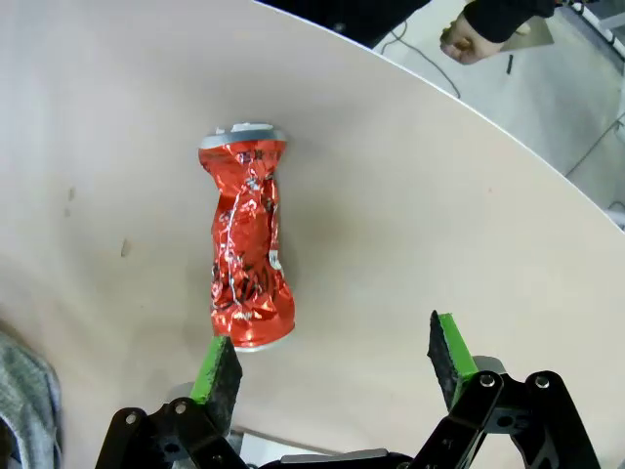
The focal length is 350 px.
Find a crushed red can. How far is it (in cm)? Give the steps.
Pixel: (252, 307)
Edges: (241, 124), (253, 350)
Size in pixels = sqrt((253 - 241)**2 + (350 - 124)**2) = 226 px
Real size ~ 12.2 cm
Distance = focal length * real size / size in pixels = 350 * 12.2 / 226 = 18.9 cm
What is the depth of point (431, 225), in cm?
23.9
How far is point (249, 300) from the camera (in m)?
0.189
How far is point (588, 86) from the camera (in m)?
1.099
